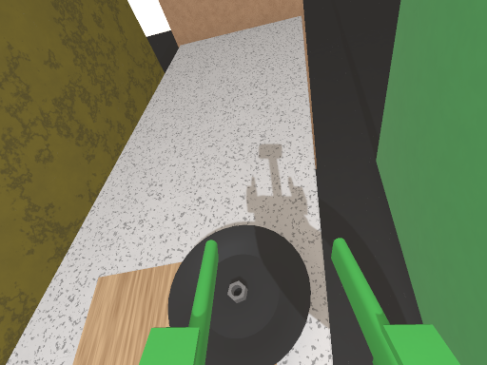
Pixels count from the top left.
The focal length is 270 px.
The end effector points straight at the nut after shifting three centimetres left and twenty-four centimetres down.
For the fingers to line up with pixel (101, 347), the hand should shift twenty-four centimetres left.
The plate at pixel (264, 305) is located twenty-nine centimetres from the end effector's fingertips.
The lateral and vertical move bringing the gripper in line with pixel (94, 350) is twenty-five centimetres left and thirty-three centimetres down.
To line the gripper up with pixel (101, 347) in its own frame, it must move thirty-two centimetres down.
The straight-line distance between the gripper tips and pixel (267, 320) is twenty-nine centimetres.
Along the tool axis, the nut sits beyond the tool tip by nineteen centimetres.
